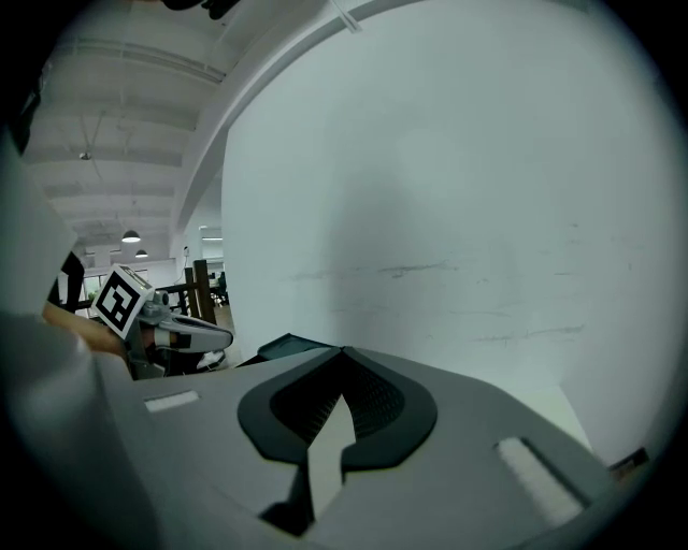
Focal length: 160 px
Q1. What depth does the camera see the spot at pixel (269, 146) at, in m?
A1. 0.514

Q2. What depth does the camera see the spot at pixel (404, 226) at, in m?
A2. 0.316

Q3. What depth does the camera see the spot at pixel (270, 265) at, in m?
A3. 0.560

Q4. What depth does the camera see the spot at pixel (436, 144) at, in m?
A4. 0.256

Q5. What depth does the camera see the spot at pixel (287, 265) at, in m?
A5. 0.511

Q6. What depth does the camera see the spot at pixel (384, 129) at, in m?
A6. 0.304

